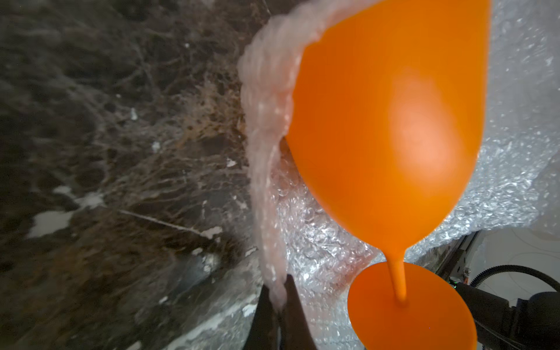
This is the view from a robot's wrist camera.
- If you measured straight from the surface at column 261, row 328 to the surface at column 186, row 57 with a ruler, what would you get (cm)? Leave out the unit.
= 10.6
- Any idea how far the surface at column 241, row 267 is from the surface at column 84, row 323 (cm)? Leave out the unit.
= 6.3
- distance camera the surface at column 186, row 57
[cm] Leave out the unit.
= 8.8
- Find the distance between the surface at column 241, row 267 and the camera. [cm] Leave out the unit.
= 10.8
